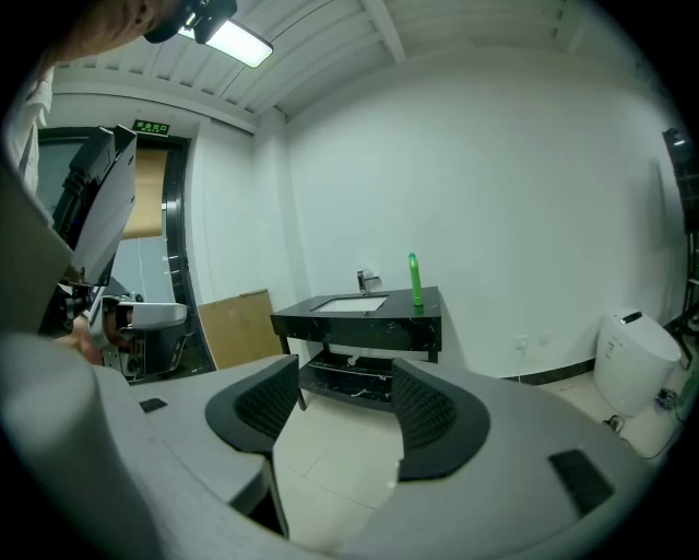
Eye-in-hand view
Which is closer to the camera if you compare the point at (x=411, y=288) and the bottle located at (x=415, y=281)?
bottle located at (x=415, y=281)
How much distance separates the camera from the point at (x=281, y=194)? In cm, please. Leave out the unit.
126.2
Quick one: depth of the point at (x=194, y=295)? In cm, please. Leave out the unit.
103.2
